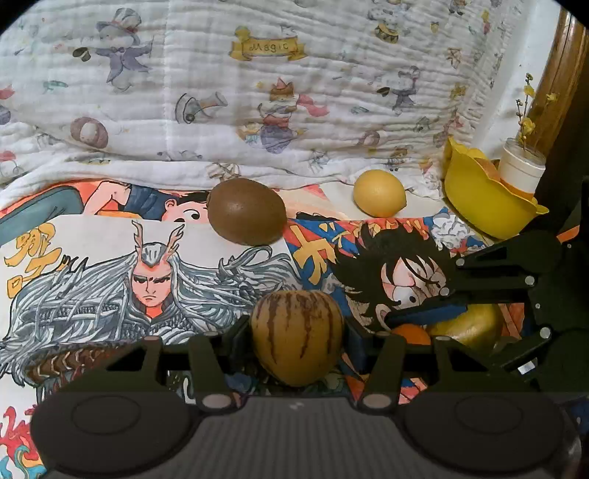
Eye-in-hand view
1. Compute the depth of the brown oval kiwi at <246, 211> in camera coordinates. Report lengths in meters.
About 0.197 meters
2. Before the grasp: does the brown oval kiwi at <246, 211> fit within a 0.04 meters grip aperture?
No
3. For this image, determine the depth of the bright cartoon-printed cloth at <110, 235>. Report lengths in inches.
About 6.8 inches
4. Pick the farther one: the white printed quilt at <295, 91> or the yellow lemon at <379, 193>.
The yellow lemon
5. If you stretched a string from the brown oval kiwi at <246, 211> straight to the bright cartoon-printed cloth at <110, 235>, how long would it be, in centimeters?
About 10.9 centimeters
